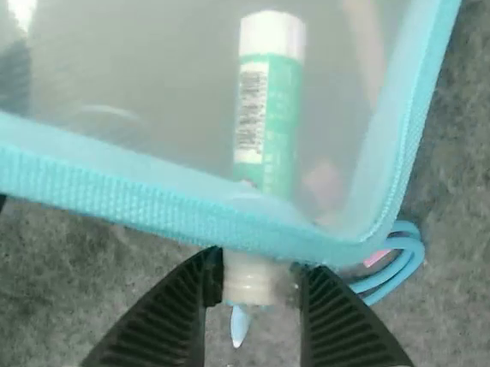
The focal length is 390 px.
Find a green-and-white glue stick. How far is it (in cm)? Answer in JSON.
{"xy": [267, 119], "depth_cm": 12.1}
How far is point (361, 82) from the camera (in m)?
0.18
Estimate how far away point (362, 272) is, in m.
0.21
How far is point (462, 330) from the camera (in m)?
0.23
